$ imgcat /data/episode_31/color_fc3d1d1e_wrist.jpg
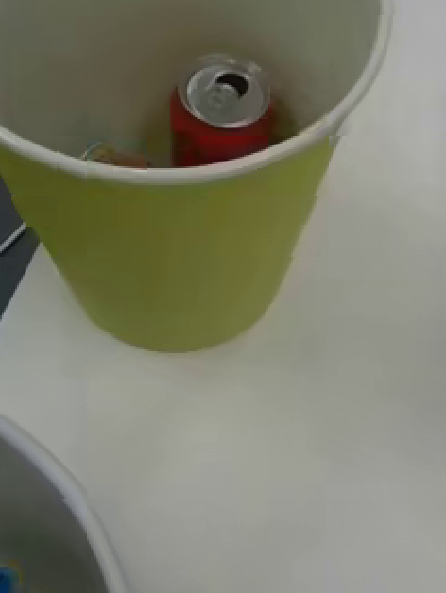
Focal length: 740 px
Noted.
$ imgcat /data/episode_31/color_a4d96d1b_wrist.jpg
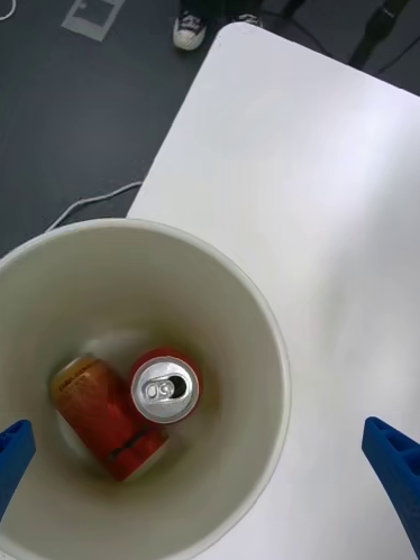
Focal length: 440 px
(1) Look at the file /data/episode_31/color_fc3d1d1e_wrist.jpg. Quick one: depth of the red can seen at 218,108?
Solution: 43.2 cm
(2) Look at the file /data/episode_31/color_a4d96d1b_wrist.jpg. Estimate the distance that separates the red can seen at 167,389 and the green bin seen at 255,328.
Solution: 9.4 cm
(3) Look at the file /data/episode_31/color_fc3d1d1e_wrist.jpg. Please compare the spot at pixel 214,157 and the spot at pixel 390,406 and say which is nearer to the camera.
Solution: The spot at pixel 214,157
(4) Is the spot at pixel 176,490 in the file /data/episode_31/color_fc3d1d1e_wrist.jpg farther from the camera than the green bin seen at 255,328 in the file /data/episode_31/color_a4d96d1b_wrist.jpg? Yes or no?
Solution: Yes
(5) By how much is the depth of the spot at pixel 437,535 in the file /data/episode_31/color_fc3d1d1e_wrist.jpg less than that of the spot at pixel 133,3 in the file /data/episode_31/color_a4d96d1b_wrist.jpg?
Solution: 119.1 cm
